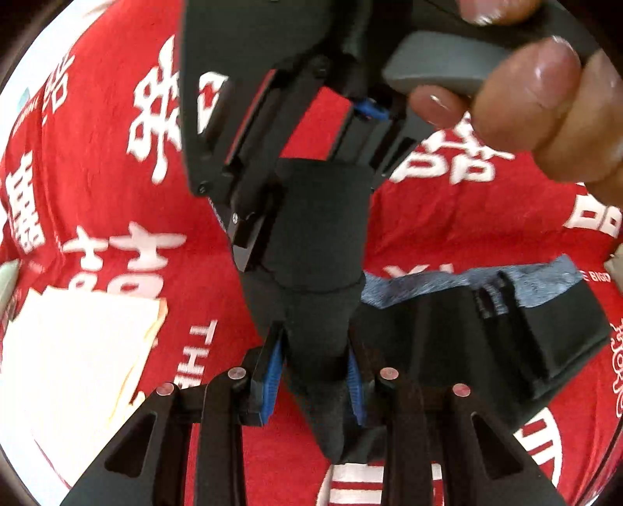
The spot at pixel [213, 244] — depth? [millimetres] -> 317 mm.
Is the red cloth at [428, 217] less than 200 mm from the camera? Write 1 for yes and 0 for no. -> 0
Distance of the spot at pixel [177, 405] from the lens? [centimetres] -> 6.0 cm.
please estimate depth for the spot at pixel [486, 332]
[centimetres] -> 19.8 cm.
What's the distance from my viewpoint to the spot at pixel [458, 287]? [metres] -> 0.246 m.
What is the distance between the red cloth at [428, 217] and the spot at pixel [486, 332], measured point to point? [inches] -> 5.7 in.
